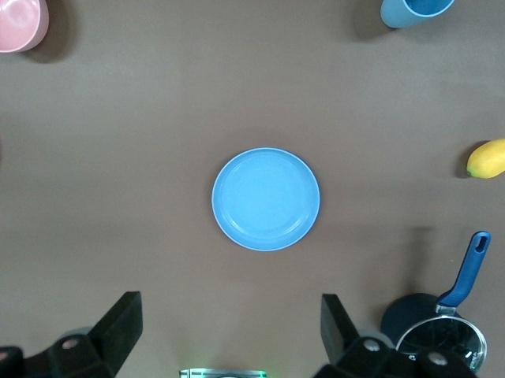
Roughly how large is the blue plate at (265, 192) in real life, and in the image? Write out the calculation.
Actual size ≈ 19.8 cm
Edge pixels: (212, 199), (319, 199)
Size in the image = 319 − 212 = 107 px
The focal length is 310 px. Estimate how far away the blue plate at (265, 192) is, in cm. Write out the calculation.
Distance from the camera = focal length × actual size / size in the image = 310 × 19.8 / 107 = 57.4 cm
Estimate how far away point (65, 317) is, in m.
0.658
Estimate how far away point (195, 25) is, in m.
0.517
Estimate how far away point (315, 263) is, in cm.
62.2
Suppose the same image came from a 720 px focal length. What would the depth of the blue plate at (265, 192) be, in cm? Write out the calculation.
Distance from the camera = focal length × actual size / size in the image = 720 × 19.8 / 107 = 133.2 cm
